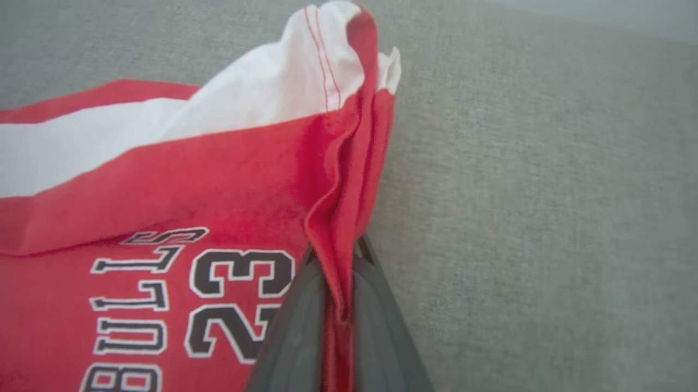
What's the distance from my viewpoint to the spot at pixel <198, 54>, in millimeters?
About 133 mm
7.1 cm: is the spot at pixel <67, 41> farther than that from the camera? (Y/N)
Y
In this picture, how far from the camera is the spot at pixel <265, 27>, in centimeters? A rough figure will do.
About 14 cm
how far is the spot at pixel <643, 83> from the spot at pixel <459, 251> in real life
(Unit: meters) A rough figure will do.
About 0.13 m
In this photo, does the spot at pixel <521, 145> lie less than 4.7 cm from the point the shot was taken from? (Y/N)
N
